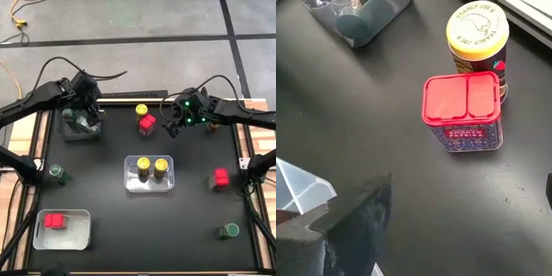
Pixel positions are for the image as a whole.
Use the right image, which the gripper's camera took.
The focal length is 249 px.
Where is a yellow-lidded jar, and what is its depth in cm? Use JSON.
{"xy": [478, 38], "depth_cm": 19.3}
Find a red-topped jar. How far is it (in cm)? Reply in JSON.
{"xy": [460, 111], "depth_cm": 20.3}
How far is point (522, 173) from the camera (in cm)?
25.8
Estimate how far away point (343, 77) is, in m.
0.355
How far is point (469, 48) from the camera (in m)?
0.193
